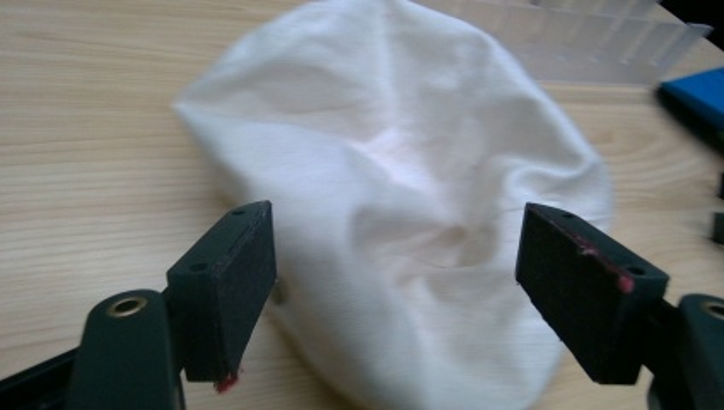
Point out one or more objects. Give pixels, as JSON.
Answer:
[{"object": "white cloth cap", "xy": [402, 187]}]

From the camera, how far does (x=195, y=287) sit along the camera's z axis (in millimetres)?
67
